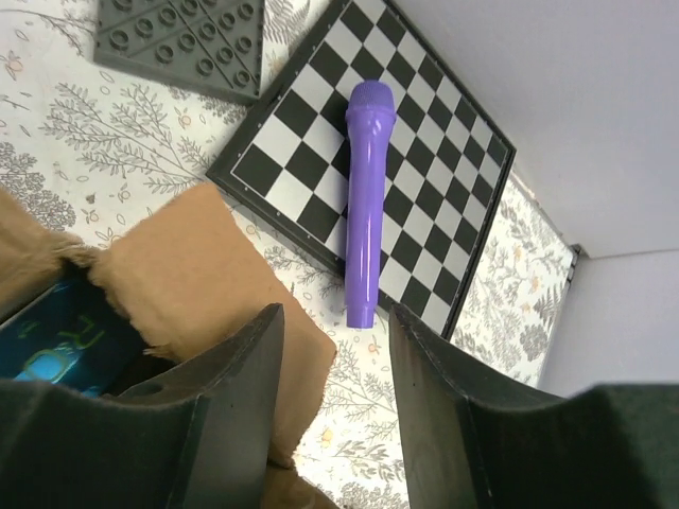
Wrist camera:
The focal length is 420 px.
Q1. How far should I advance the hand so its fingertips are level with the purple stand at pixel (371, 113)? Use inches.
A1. 10.6

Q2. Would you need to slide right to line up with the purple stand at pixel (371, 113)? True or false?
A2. True

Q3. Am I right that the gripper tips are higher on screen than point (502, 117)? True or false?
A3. False

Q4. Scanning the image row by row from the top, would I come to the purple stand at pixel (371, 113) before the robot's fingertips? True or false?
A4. True

